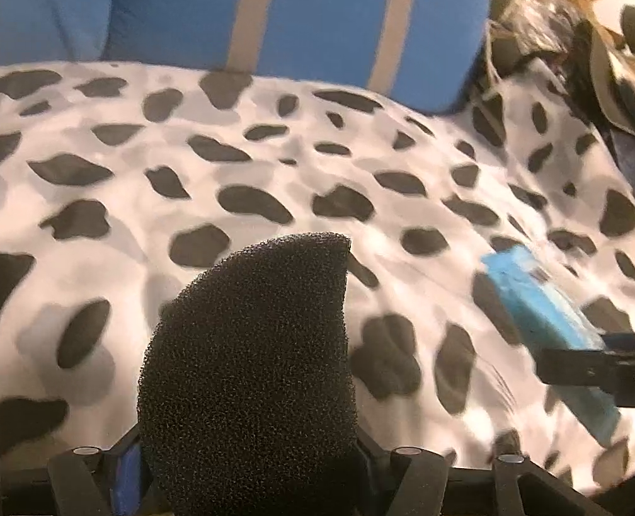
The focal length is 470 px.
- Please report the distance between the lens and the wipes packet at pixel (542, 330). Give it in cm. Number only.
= 23.9
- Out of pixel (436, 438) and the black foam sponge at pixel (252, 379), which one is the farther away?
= pixel (436, 438)
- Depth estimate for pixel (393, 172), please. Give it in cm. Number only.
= 57.3
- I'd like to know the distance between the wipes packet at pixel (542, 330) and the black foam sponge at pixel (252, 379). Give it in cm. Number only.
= 19.5
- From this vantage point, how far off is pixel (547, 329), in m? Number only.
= 0.238
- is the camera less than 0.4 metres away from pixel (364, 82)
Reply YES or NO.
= NO
